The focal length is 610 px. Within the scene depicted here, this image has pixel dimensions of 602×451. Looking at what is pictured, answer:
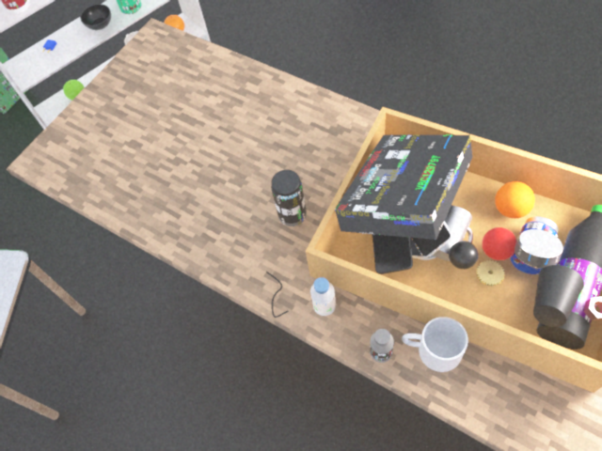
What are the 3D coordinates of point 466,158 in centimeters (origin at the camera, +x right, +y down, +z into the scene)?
(33.7, -13.7, 124.7)

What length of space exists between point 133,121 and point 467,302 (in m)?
0.95

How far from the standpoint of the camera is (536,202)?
1.36 metres

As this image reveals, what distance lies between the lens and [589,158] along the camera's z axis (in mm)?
2407

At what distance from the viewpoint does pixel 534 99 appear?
2.57 meters

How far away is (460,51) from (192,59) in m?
1.50

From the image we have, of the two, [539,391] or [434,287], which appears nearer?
[539,391]

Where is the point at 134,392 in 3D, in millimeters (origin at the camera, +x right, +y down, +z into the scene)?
(-576, 579, 2117)

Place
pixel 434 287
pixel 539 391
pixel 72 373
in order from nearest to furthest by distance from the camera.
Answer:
pixel 539 391 → pixel 434 287 → pixel 72 373

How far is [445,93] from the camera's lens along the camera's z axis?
263.0cm

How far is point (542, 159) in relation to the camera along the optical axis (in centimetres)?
128.0

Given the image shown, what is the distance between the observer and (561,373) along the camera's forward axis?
1.15m

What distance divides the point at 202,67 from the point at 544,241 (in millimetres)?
994

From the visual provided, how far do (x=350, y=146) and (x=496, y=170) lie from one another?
0.35 metres

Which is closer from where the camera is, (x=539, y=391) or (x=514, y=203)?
(x=539, y=391)

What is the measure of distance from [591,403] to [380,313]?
1.405 feet

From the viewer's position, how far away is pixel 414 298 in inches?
46.18

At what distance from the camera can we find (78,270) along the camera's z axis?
2.37 metres

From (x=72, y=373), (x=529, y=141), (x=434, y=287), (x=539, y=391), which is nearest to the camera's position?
(x=539, y=391)

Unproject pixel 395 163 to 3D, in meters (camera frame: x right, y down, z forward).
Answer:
(0.193, -0.126, 1.244)

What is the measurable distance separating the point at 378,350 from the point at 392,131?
1.742 ft

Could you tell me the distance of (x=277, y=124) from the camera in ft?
5.06
